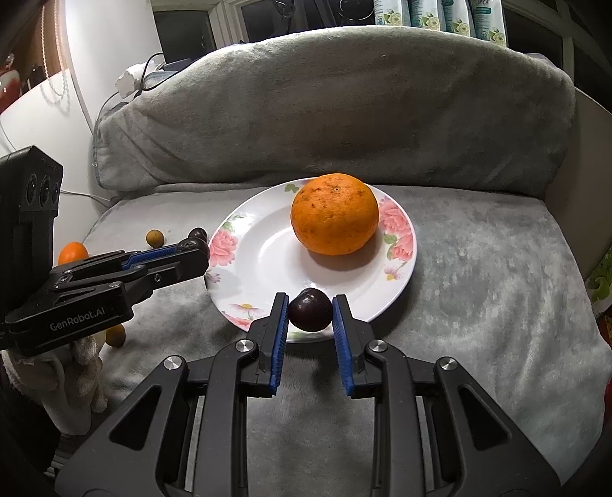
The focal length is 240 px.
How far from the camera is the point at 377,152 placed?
25.1 centimetres

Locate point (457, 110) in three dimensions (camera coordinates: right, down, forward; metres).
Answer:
(0.160, -0.140, 0.185)

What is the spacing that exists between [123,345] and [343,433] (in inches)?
8.59

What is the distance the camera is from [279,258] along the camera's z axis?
0.711 ft

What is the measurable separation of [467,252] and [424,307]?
75mm

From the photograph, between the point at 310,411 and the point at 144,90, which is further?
the point at 144,90

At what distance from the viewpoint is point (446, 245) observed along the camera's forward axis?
0.635 ft

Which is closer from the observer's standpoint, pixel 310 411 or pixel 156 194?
pixel 310 411

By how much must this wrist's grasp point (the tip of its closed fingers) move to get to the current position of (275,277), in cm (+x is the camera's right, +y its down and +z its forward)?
(-2.9, -0.5, 7.3)

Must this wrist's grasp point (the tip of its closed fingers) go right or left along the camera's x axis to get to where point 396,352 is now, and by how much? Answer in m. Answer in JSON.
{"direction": "right", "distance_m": 0.030}

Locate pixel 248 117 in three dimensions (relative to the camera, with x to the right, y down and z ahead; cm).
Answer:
(-7.0, -14.6, 24.3)

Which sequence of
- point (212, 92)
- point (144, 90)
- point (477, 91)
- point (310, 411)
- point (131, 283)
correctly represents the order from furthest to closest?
point (144, 90) > point (212, 92) > point (477, 91) > point (310, 411) > point (131, 283)

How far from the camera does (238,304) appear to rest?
164mm

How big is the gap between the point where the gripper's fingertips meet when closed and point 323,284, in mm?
61

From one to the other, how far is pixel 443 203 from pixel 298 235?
17.1 centimetres

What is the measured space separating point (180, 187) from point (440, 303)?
41.6 cm

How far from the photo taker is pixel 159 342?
171mm

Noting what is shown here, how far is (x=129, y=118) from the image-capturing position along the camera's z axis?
28.2 centimetres

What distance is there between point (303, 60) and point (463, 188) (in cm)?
24.0

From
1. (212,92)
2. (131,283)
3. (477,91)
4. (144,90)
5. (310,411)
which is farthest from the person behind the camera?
(144,90)

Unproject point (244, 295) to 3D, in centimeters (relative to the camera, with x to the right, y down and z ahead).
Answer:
(-5.0, 4.2, 17.8)

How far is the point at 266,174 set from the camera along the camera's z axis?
0.313 m

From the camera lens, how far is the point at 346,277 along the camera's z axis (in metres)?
0.190

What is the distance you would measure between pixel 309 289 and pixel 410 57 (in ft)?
0.767

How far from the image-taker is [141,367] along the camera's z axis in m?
0.150

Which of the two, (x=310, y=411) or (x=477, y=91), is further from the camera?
(x=477, y=91)

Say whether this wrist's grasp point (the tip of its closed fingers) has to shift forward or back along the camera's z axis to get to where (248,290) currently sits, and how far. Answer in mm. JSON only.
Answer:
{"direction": "forward", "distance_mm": 56}
